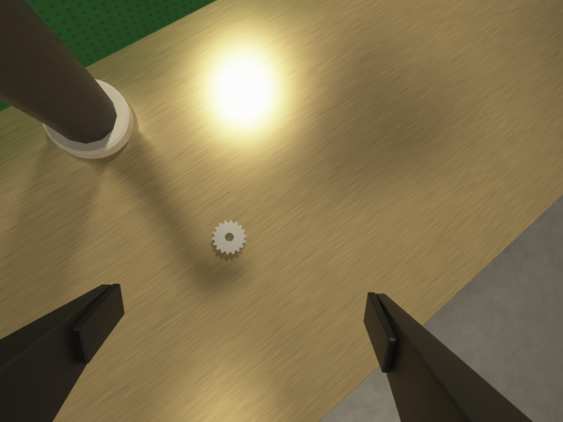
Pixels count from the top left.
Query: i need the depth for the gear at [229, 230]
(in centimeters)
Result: 37.5 cm.
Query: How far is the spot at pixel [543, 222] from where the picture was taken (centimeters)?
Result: 137.3 cm.
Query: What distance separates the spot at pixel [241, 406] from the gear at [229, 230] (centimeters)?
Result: 20.7 cm.
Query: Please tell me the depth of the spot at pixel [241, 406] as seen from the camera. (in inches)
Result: 14.5 in.
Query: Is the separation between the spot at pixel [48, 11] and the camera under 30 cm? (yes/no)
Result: No.
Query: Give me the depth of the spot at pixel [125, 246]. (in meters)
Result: 0.364 m.
